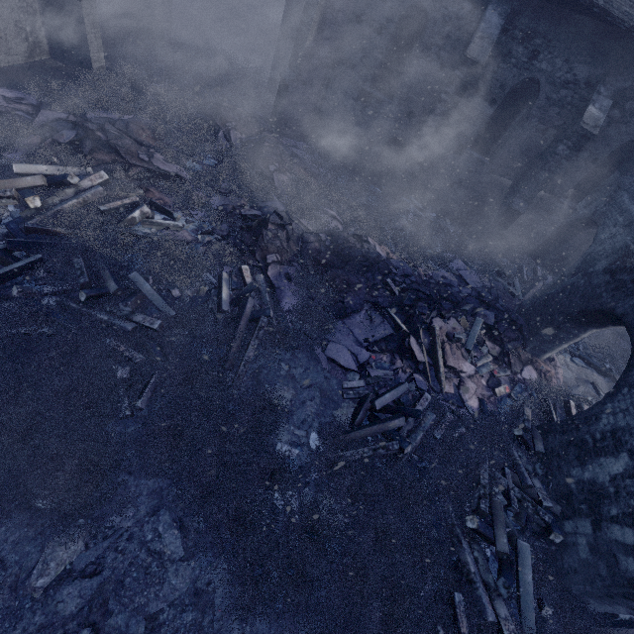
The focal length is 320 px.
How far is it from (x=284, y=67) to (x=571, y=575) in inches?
726

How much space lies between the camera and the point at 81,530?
13.6 feet

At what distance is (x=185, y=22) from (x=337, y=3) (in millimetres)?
11548

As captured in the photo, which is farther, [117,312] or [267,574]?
[117,312]

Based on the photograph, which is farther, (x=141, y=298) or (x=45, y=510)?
(x=141, y=298)

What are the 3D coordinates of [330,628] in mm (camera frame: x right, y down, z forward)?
(194, 4515, 4594)

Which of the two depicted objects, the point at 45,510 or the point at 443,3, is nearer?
the point at 45,510

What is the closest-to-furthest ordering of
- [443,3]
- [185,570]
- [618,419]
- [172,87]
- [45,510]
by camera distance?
[45,510], [185,570], [618,419], [443,3], [172,87]

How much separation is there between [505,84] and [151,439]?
46.8ft

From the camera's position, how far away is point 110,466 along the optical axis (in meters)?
4.47

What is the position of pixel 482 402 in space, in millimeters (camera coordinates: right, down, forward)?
(4290, 2215, 8195)

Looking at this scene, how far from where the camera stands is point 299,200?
10273mm

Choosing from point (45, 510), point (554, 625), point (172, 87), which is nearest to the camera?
point (45, 510)

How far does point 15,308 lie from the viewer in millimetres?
5297

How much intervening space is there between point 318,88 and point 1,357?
12428 millimetres

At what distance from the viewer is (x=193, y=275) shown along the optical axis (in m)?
7.14

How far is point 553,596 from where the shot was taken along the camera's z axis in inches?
225

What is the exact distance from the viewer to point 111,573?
13.5 ft

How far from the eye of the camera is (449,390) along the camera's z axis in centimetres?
794

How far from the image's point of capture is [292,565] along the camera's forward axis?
4.77 metres

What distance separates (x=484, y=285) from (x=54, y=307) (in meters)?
11.9

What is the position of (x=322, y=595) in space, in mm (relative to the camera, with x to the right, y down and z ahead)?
(78, 4000, 4547)

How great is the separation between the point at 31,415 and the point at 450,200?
14834 mm
